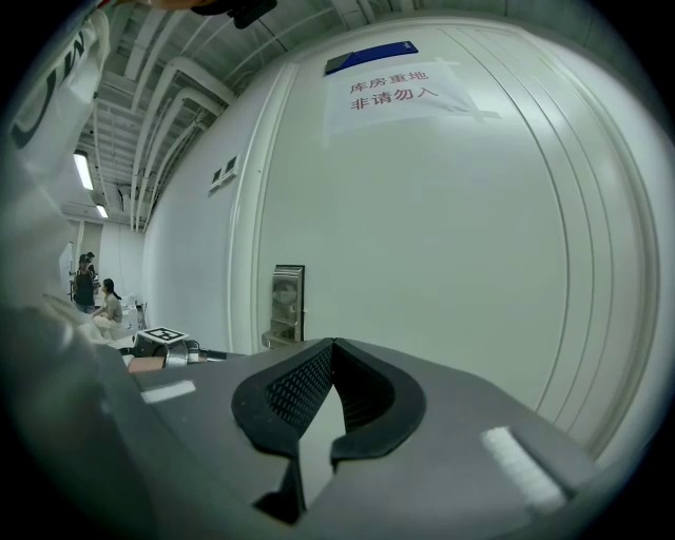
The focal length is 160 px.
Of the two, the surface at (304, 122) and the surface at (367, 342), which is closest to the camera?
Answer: The surface at (367, 342)
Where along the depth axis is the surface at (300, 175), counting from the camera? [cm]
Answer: ~29.6 cm
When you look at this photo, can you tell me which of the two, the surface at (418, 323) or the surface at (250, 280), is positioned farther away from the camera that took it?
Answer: The surface at (250, 280)
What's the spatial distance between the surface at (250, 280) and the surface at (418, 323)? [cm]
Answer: ~34.3 cm
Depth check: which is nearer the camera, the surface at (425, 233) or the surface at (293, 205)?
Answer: The surface at (425, 233)
